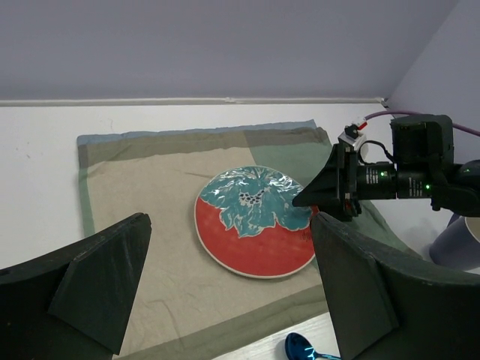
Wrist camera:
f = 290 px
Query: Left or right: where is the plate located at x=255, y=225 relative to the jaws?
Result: right
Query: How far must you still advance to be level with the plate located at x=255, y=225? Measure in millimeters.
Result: 176
